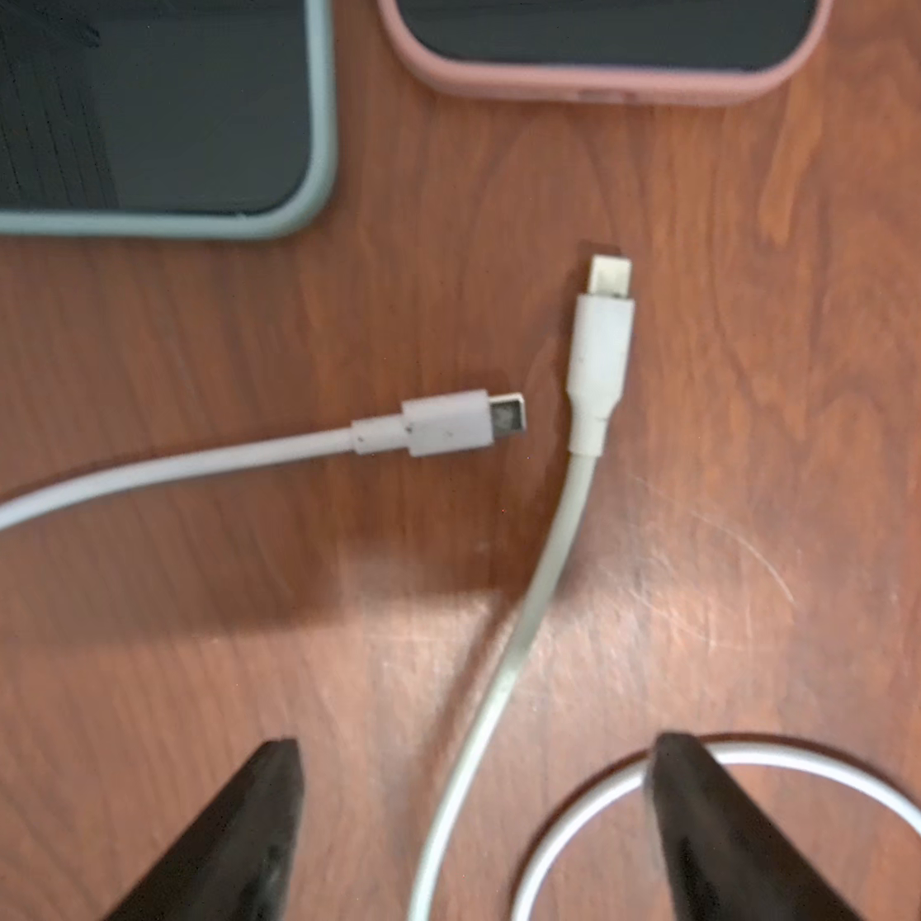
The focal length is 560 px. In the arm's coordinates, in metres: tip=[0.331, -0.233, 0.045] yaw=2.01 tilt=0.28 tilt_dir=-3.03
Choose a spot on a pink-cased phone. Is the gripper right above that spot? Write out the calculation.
Pink-cased phone: at (603, 7)
Going straight down, the gripper lands at: (475, 647)
Gap right in the image ≈ 0.020 m
Gap up in the image ≈ 0.114 m
Image right, in the arm's axes = (cos(yaw), sin(yaw)) = (cos(2.01), sin(2.01)) = (-0.425, 0.905)
Image up, in the arm's axes = (-sin(yaw), cos(yaw)) = (-0.905, -0.425)
Move = gap right × image right + gap up × image up = 0.020 × (-0.425, 0.905) + 0.114 × (-0.905, -0.425) = (-0.112, -0.030) m
Goal = tip + move = (0.331, -0.233) + (-0.112, -0.030) = (0.219, -0.263) m
Distance to move = √((-0.112)² + (-0.030)²) = 0.116 m
Lined up (within 0.02 m)? 0.116 ≥ 0.02, so no
